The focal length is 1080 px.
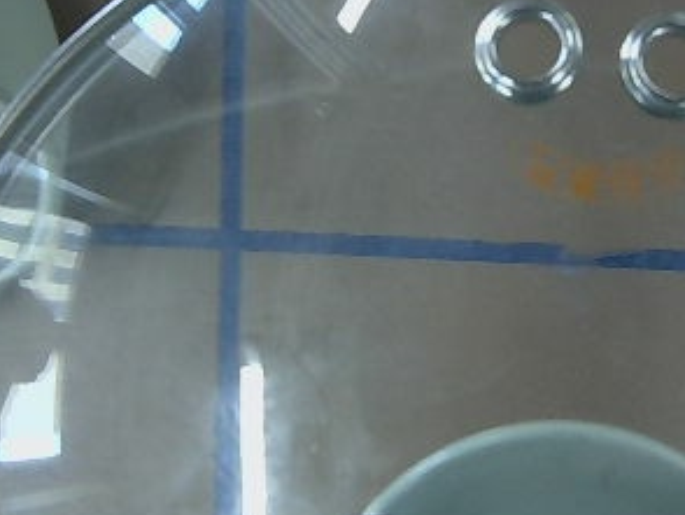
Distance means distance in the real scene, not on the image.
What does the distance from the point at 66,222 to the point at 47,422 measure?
0.149 ft

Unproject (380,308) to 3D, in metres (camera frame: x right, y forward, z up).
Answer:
(0.018, 0.499, -0.023)

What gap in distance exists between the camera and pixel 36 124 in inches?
8.22

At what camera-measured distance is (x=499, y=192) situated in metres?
0.453

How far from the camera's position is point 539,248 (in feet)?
1.529

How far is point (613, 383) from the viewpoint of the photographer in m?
0.481

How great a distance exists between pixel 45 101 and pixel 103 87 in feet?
0.037

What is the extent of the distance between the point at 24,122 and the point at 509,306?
0.300m

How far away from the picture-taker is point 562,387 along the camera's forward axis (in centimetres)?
48.1

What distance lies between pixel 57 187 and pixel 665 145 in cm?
30.8

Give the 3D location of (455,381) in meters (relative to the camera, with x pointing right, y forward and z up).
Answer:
(0.050, 0.482, -0.055)

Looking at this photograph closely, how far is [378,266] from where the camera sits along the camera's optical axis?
0.498m

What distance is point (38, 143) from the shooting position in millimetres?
209

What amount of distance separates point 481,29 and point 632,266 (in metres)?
0.266

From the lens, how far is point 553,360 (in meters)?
0.479

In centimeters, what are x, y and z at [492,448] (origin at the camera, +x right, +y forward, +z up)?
(2.2, 15.9, -2.8)

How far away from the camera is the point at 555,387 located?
481mm
